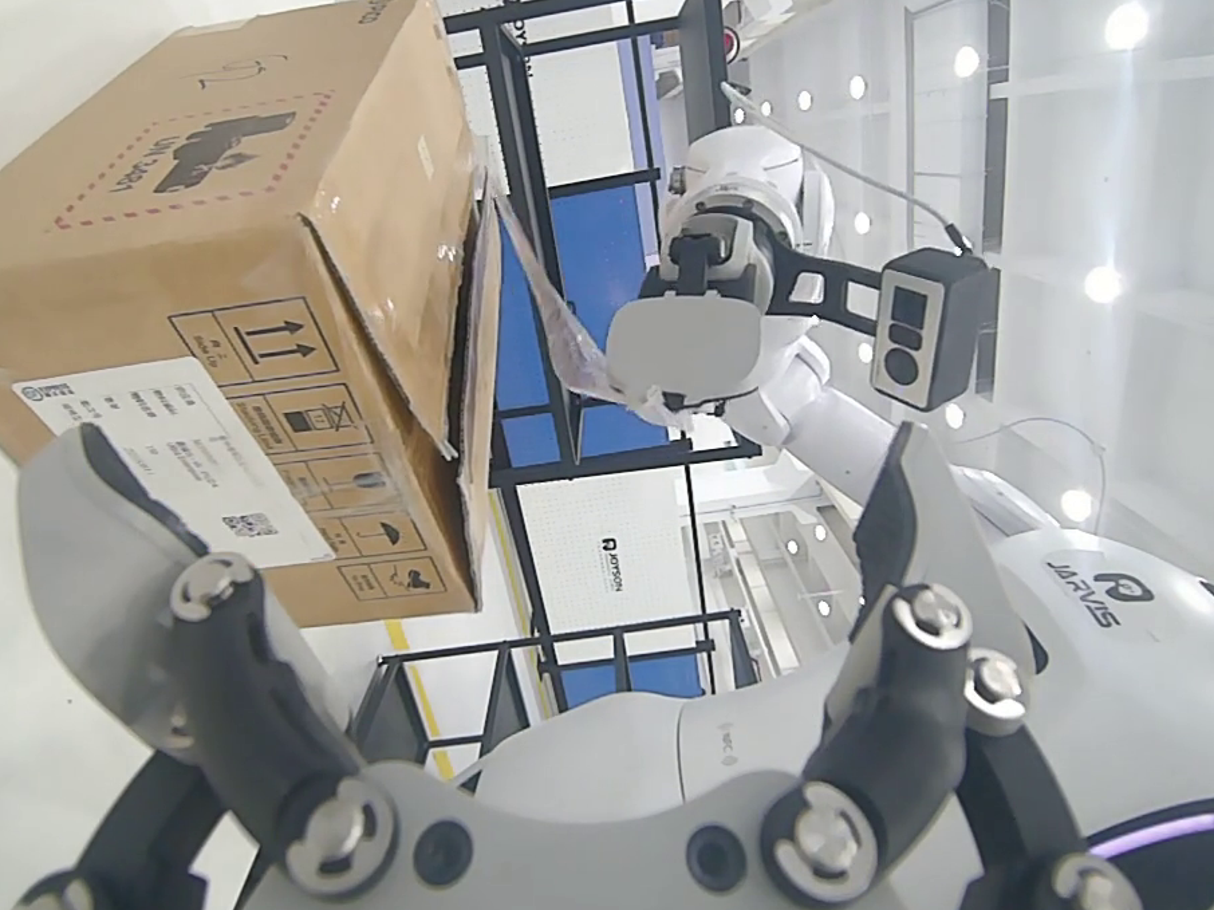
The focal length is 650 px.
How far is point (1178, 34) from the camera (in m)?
3.158
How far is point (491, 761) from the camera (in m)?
0.599
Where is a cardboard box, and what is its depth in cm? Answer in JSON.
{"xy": [247, 260], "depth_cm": 19.0}
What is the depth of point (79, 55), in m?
0.306
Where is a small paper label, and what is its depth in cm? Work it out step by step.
Pixel: (164, 418)
Endpoints: (93, 371), (333, 552)
Size in pixels = √((333 - 93)² + (552 - 371)²) = 301 px
True size ≈ 11.9 cm
Depth = focal length · true size / size in pixels = 650 · 11.9 / 301 = 25.7 cm
